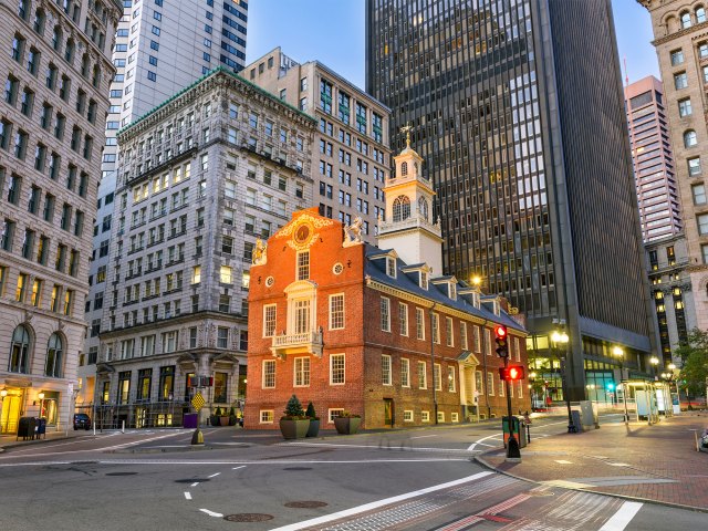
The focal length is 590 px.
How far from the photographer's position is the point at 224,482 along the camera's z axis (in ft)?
47.2

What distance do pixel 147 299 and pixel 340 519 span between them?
68447 millimetres

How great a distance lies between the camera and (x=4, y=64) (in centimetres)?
4006

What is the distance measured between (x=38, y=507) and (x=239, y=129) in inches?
2561

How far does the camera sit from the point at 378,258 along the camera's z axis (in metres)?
47.3

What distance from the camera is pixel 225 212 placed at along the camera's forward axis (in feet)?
224

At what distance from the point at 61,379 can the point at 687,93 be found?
6140cm

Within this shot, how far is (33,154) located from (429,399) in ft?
115

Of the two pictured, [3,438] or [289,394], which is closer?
[3,438]

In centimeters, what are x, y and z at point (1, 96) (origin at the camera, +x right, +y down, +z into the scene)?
(-2348, -1124, 3956)

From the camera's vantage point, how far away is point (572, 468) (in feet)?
55.7

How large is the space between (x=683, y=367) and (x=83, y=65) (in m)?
53.1

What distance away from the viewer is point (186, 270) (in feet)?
225

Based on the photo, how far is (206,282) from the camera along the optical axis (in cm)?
6562

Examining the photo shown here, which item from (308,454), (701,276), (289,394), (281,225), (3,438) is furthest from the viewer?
(281,225)

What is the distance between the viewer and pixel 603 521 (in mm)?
10188

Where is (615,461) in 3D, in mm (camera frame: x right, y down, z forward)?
(8167, 6129, 18531)

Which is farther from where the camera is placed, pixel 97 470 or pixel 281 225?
pixel 281 225

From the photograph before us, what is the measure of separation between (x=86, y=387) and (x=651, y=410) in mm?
68399

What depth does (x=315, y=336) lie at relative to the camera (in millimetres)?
43031

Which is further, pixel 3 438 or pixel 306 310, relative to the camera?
pixel 306 310

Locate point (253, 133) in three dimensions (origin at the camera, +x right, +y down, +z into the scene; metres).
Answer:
(-12.49, -16.49, 74.06)

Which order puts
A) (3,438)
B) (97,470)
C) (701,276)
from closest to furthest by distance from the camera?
1. (97,470)
2. (3,438)
3. (701,276)
